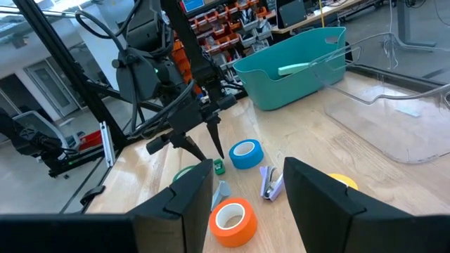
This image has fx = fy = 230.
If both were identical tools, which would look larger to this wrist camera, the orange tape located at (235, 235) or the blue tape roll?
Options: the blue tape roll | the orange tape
the orange tape

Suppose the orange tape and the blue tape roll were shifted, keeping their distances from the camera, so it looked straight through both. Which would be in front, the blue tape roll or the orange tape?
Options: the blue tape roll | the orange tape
the orange tape

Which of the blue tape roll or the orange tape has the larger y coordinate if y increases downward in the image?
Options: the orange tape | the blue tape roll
the orange tape

